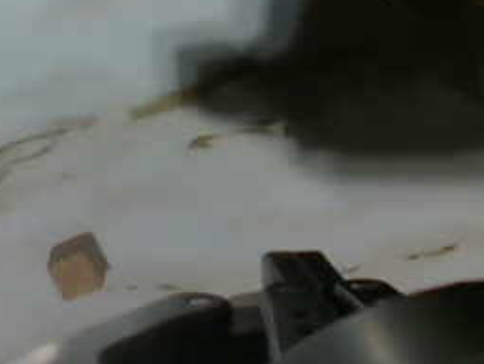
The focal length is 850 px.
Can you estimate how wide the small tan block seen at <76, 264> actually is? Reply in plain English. It's about 24 mm across.
